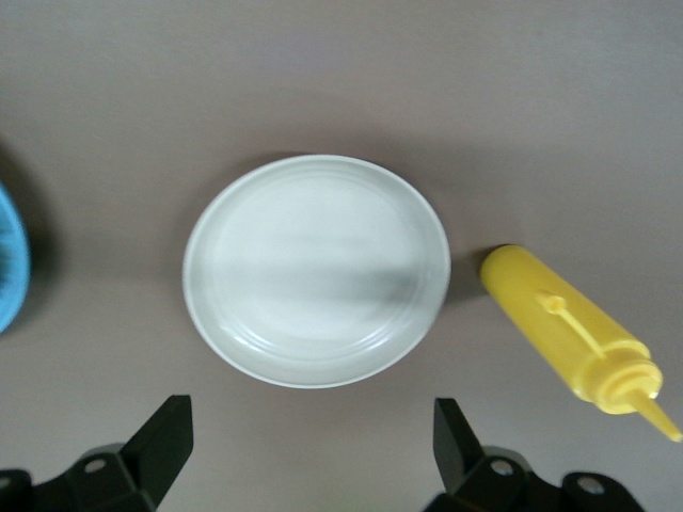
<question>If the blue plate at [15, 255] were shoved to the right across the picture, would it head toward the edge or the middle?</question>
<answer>the middle</answer>
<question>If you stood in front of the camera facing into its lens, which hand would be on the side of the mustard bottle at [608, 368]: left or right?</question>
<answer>left</answer>
